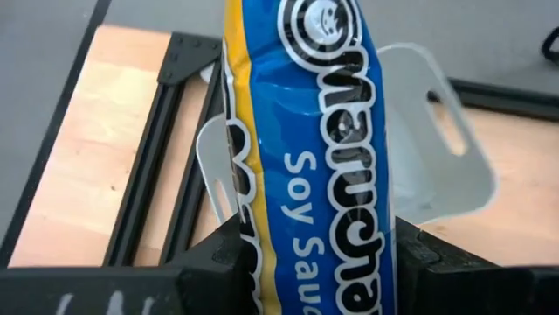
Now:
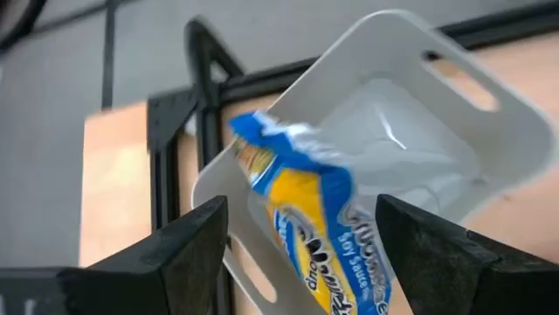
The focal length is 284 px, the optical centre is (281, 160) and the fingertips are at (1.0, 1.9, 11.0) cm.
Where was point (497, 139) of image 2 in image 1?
[453, 179]
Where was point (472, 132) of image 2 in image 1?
[438, 170]
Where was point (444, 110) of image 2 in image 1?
[424, 144]
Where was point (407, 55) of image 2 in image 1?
[414, 91]
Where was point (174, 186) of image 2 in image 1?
[170, 123]
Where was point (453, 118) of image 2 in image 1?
[428, 153]
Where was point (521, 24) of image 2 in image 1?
[509, 101]
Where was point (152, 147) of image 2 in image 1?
[163, 78]
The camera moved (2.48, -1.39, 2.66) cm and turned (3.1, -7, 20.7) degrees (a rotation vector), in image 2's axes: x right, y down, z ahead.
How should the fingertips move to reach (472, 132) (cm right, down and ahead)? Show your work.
Same point in image 1: (438, 170)
Lens distortion: small
Without the rotation = (438, 170) rotated by (-3.1, 7, -20.7) degrees = (481, 119)
Disparity in y = 119 − 132 = -13 px
Pixels from centre = 119 − 160 = -41 px
Depth = (focal length × move down − pixels from centre × move ahead) / disparity = (284 × (-1.39) − (-41) × 2.66) / (-13) = (-394.76 − (-109.06)) / (-13) = -285.7 / (-13) = 22.0 cm
Right of the camera ≈ 15.0 cm
Down from the camera ≈ -2.2 cm
From the fingertips = (right, down, depth) − fingertips = (15.0, -2.2, 22.0) − (1.0, 1.9, 11.0) = (14.0, -4.1, 11.0) cm
Would closing now pinch that exact spot? no
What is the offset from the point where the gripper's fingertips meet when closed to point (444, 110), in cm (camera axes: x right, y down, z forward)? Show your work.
Same point in image 1: (424, 144)
Lens distortion: small
Without the rotation = (424, 144) rotated by (-3.1, 7, -20.7) degrees = (455, 99)
Disparity in x = 455 − 444 = 11 px
Pixels from centre = 455 − 281 = 174 px
Depth = (focal length × move right − pixels from centre × move ahead) / disparity = (284 × 2.48 − 174 × 2.66) / 11 = (704.32 − 462.84) / 11 = 241.48 / 11 = 22.0 cm
Right of the camera = (x − centre x) × depth / focal length = (444 − 281) × 22.0 / 284 = 12.6 cm
Down from the camera = (y − centre y) × depth / focal length = (110 − 160) × 22.0 / 284 = -3.9 cm
From the fingertips = (right, down, depth) − fingertips = (12.6, -3.9, 22.0) − (1.0, 1.9, 11.0) = (11.6, -5.8, 11.0) cm
Would closing now pinch that exact spot? no
